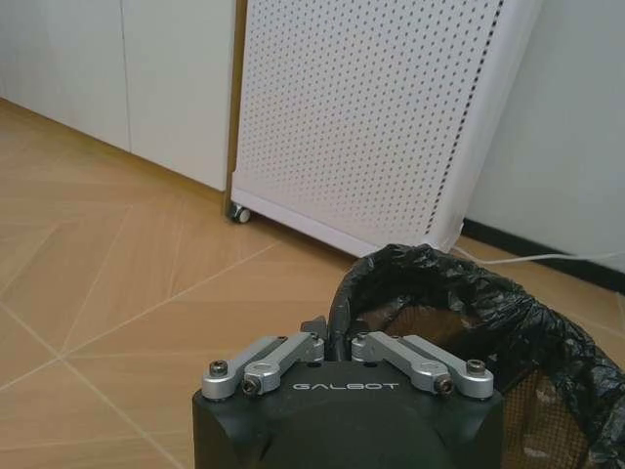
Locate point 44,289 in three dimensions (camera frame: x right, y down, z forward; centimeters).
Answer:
(-49.4, 8.9, 70.1)

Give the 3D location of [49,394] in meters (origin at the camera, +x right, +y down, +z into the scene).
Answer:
(-0.361, 0.209, 0.522)

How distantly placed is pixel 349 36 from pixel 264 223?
0.53 m

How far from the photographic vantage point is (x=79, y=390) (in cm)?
53.5

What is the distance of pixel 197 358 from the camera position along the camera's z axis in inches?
24.41

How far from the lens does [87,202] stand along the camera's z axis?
3.363 ft

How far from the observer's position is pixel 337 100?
787 millimetres

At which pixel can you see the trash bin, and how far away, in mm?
[469, 322], 264 mm

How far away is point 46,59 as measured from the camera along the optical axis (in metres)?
1.28

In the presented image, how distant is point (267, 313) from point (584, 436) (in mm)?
570

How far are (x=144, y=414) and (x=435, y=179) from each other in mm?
617

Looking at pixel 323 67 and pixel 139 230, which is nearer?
pixel 323 67

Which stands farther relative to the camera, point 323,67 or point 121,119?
point 121,119

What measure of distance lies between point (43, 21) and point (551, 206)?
5.419 feet

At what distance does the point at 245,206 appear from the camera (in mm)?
1023

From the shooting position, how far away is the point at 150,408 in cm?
52.7

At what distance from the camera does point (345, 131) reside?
80.0 cm

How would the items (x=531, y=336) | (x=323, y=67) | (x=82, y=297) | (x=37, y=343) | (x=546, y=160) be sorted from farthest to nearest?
(x=546, y=160) → (x=323, y=67) → (x=82, y=297) → (x=37, y=343) → (x=531, y=336)
